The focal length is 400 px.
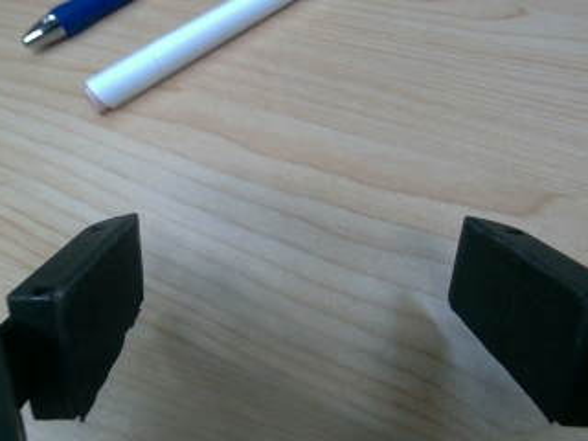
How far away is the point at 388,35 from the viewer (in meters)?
0.171

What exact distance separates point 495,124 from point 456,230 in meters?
0.049

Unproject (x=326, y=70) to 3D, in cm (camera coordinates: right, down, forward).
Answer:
(1.2, -5.9, 15.9)

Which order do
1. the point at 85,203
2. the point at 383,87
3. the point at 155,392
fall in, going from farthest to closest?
the point at 383,87
the point at 85,203
the point at 155,392

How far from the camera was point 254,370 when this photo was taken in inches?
4.07

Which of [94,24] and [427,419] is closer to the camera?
[427,419]

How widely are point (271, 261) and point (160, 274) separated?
0.032 m

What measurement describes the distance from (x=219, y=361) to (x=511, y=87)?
0.145m

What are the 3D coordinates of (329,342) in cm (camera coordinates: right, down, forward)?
(0.9, 3.3, 10.8)

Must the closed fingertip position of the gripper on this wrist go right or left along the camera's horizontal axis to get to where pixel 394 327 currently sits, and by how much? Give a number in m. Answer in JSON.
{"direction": "right", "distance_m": 0.029}

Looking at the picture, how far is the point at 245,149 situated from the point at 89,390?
9.1cm

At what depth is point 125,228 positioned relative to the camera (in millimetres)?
83

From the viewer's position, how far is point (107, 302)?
0.242ft

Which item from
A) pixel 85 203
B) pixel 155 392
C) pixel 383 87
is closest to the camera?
pixel 155 392

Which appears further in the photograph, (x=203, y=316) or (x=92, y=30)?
(x=92, y=30)

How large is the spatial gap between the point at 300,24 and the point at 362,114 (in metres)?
0.057

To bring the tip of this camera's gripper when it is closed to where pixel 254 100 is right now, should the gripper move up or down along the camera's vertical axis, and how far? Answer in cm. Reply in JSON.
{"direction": "up", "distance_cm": 5.2}

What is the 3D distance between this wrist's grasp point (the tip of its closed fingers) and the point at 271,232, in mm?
12

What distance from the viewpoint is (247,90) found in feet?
0.498

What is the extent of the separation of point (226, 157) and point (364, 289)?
63mm

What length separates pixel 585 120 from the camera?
0.498ft

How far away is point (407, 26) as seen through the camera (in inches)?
6.89

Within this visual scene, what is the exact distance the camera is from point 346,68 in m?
0.160

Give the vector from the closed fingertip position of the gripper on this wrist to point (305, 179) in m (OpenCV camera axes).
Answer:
(0.006, -0.020, 0.020)

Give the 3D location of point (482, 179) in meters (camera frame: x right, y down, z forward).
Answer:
(0.061, -0.014, 0.137)

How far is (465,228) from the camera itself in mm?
92
